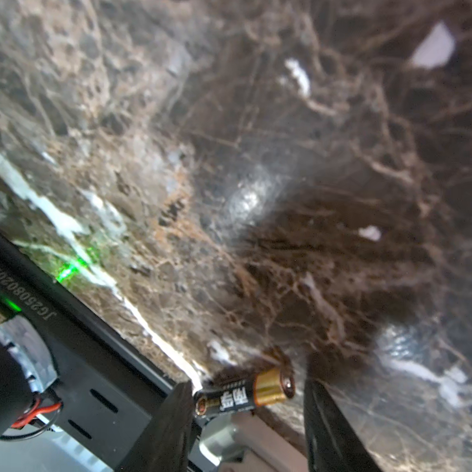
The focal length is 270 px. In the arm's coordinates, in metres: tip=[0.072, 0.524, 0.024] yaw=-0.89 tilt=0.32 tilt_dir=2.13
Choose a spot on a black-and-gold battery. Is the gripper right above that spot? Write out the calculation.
Black-and-gold battery: pixel (242, 396)
Where the gripper would land: (245, 391)
Offset right in the picture: about -0.001 m
Offset up in the picture: about -0.003 m
Picture right, in the arm's axes = (cos(yaw), sin(yaw)) = (cos(-0.89), sin(-0.89)) = (0.629, -0.777)
Picture up, in the arm's axes = (-sin(yaw), cos(yaw)) = (0.777, 0.629)
Move = offset right * picture right + offset up * picture up = -0.001 * (0.629, -0.777) + (-0.003) * (0.777, 0.629) = (-0.003, -0.001) m
Goal = tip + move = (0.072, 0.524) + (-0.003, -0.001) = (0.069, 0.523) m
Length of the move = sqrt((-0.003)^2 + (-0.001)^2) = 0.003 m
Lined up (within 0.02 m)? 0.003 < 0.02, so yes
